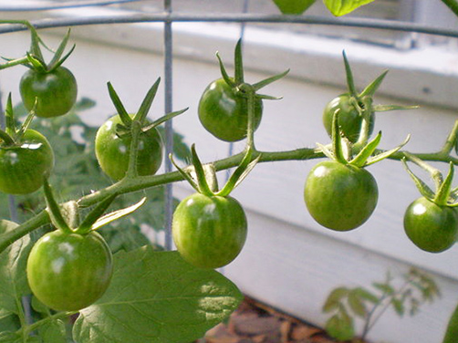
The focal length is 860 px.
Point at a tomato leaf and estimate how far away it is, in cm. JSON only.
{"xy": [153, 306], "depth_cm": 29.0}
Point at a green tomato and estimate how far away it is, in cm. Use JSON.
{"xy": [69, 269], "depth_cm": 20.3}
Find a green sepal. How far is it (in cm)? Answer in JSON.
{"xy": [117, 214], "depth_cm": 20.4}
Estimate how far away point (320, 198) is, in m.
0.225
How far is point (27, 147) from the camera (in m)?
0.247
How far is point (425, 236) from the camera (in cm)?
23.7
